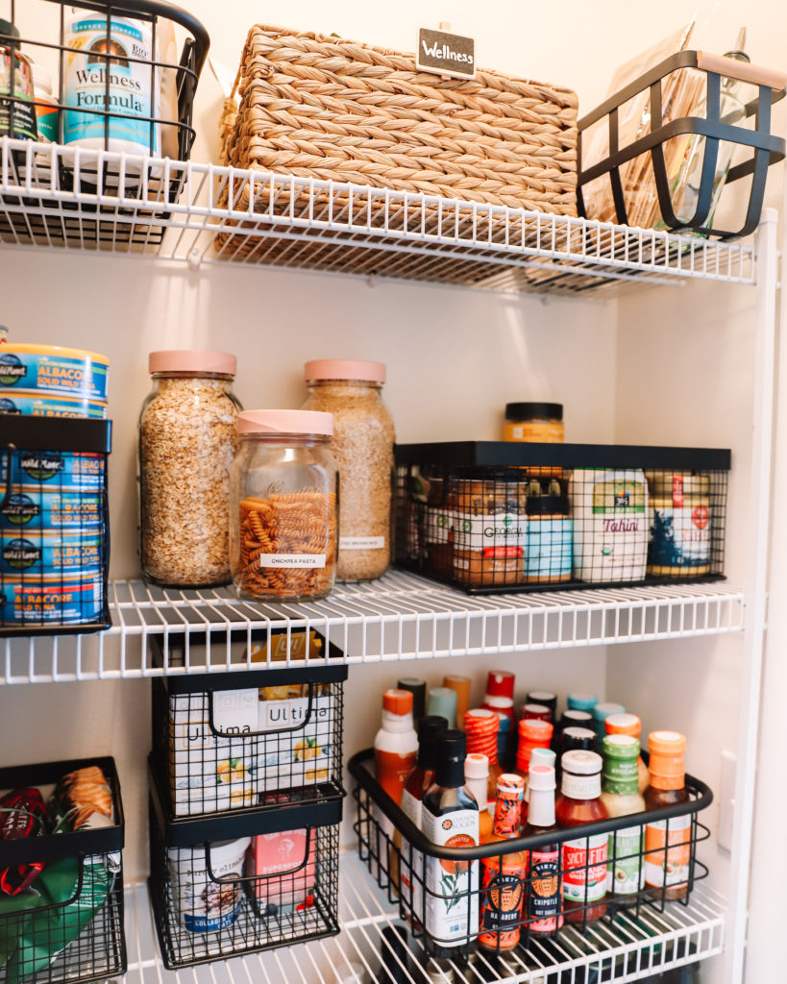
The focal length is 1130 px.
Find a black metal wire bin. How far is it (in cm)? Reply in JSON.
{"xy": [526, 888], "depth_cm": 109.2}
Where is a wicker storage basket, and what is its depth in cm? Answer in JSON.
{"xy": [399, 123], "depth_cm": 102.3}
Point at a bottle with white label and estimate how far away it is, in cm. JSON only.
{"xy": [443, 872], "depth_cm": 104.0}
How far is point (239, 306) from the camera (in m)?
1.182
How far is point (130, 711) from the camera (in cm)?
115.8
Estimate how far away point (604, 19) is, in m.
1.312
